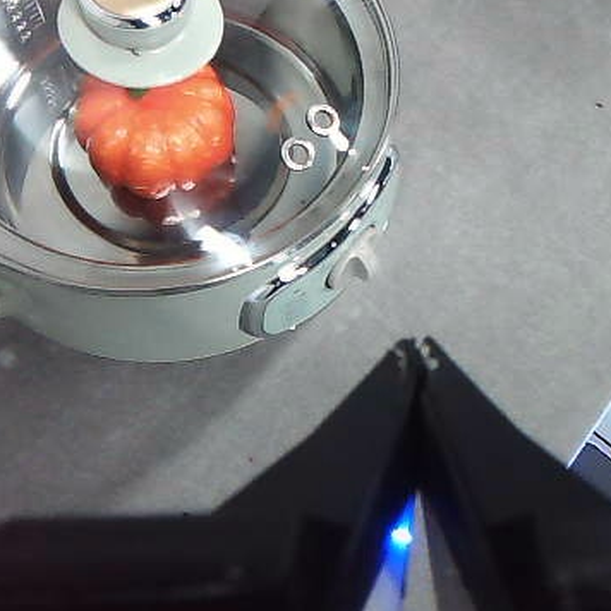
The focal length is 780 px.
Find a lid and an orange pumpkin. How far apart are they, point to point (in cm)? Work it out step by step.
Lid: pixel (134, 72), depth ≈ 34.4 cm
Orange pumpkin: pixel (153, 141), depth ≈ 39.5 cm
Offset across the image ≈ 2.7 cm
Depth offset = 39.5 - 34.4 = 5.1 cm
Straight-line distance = √(offset across the image² + depth offset²) = √(2.7² + 5.1²) = 5.8 cm
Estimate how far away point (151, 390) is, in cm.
45.1
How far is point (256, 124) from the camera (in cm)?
51.3
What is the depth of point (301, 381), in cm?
46.6
